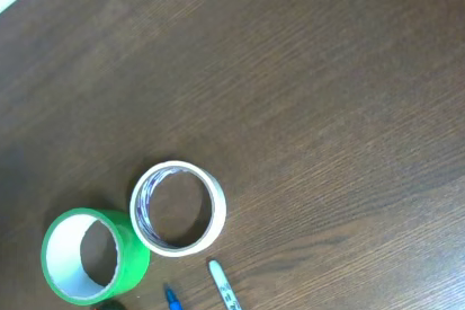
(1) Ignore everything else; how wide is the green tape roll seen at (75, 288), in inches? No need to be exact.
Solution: 4 inches
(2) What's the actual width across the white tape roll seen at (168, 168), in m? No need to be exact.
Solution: 0.09 meters
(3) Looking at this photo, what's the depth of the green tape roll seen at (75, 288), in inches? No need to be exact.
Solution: 14 inches
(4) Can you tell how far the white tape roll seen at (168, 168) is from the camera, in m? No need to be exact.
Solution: 0.35 meters
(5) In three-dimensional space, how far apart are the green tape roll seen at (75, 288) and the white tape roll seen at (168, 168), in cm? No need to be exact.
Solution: 15 centimeters
